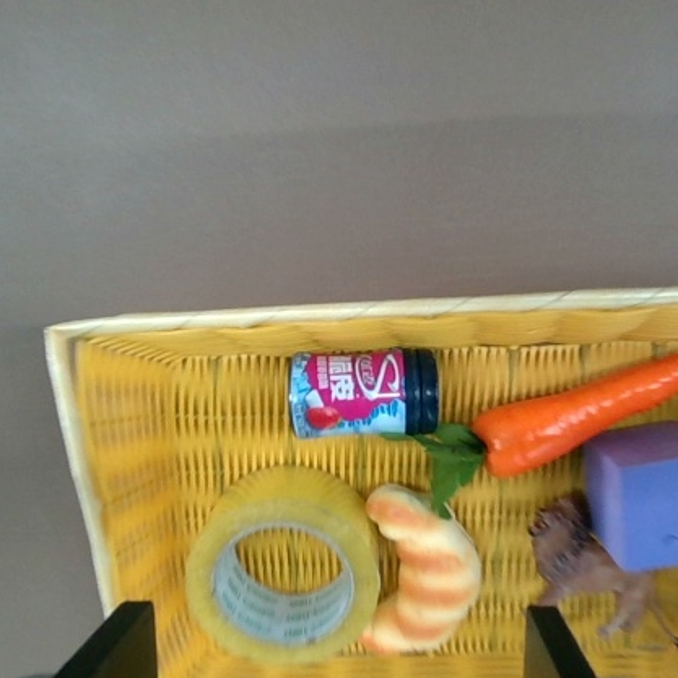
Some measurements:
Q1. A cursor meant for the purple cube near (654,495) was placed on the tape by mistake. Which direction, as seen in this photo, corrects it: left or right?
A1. Right

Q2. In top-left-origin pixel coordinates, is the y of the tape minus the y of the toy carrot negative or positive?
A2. Positive

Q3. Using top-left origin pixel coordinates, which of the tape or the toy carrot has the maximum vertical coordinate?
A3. The tape

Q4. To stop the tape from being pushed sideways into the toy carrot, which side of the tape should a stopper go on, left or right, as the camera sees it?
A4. Right

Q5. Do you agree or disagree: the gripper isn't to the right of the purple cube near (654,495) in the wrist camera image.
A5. Agree

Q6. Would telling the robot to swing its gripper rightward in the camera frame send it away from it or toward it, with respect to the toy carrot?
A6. Toward it

